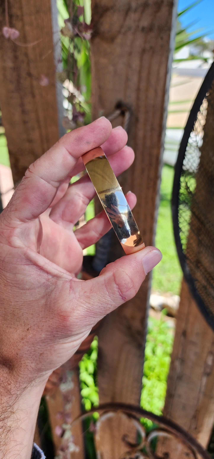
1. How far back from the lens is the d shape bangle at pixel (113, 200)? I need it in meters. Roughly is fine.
approx. 0.19 m
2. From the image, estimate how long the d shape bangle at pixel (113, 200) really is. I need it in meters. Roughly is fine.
approx. 0.06 m
